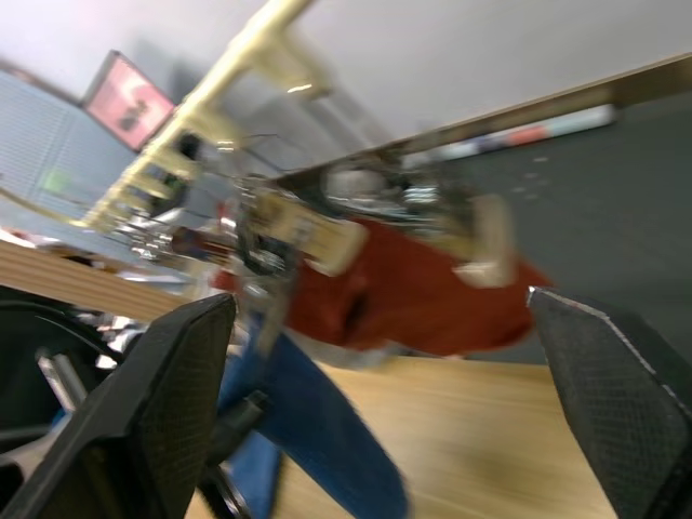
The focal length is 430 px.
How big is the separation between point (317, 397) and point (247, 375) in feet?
0.13

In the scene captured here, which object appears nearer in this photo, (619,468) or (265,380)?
(619,468)

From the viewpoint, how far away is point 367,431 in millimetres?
234

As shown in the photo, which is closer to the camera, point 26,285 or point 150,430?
point 150,430

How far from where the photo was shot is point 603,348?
0.07 m

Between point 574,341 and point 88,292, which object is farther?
point 88,292

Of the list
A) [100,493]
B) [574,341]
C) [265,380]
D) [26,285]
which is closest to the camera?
[100,493]

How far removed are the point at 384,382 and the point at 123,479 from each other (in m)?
0.33

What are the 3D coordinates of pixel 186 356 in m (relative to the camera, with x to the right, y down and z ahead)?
(-0.028, 0.017, 0.073)

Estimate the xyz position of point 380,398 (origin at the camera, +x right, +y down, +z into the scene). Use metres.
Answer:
(0.030, 0.124, 0.370)

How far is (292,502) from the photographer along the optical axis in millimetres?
401

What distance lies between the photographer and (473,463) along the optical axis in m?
0.30

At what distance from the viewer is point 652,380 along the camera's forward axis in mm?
62

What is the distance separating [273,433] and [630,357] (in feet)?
0.56

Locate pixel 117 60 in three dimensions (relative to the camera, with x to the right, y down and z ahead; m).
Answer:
(-0.634, -0.546, 1.152)

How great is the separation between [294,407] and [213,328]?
0.13m

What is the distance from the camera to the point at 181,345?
72 millimetres

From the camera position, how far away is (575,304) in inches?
3.25

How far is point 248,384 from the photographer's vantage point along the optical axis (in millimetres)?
193

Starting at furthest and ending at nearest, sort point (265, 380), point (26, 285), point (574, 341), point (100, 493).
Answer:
point (26, 285), point (265, 380), point (574, 341), point (100, 493)

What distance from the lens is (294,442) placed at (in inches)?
8.00

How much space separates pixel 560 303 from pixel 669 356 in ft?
0.08

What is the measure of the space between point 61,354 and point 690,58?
1144 mm
